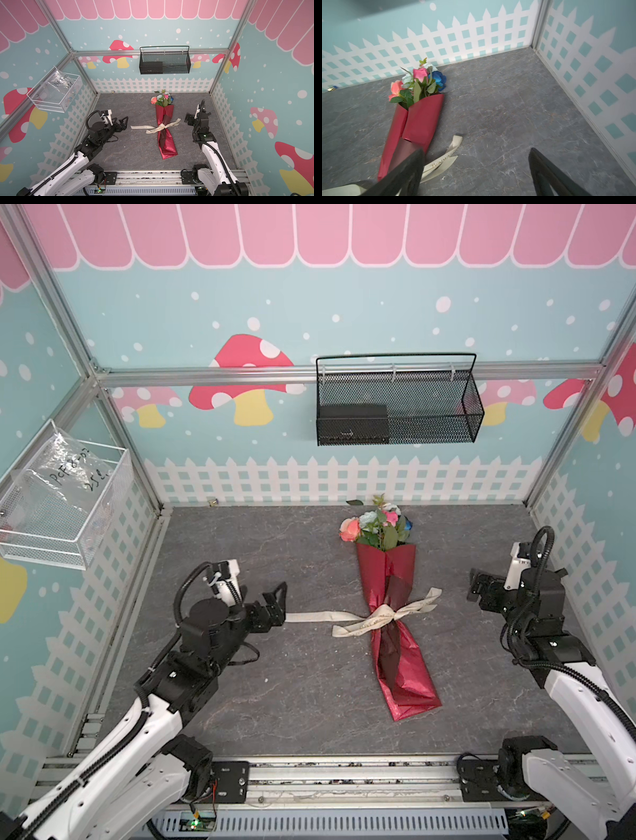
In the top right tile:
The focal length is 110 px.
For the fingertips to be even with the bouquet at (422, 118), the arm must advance 17cm.
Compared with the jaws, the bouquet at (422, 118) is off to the left.
